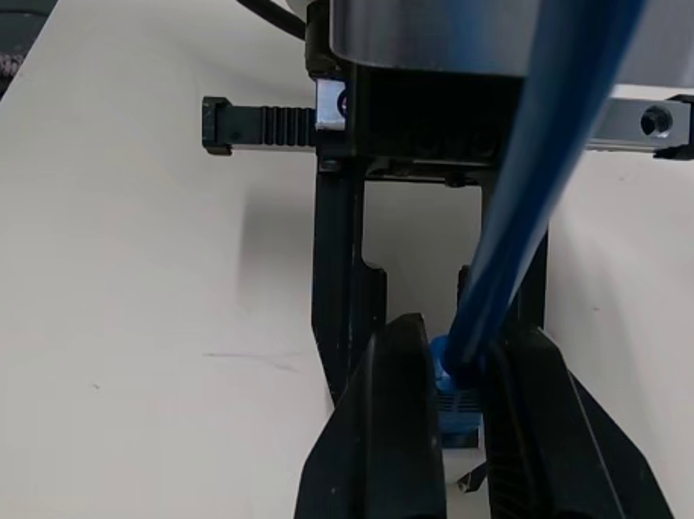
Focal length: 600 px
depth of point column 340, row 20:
0.072m.
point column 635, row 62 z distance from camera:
0.071m.
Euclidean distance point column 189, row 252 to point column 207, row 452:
0.057m.
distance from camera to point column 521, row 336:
0.080m.
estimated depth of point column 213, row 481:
0.138m.
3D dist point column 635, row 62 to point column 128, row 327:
0.133m.
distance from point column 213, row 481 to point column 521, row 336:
0.090m.
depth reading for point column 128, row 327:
0.158m.
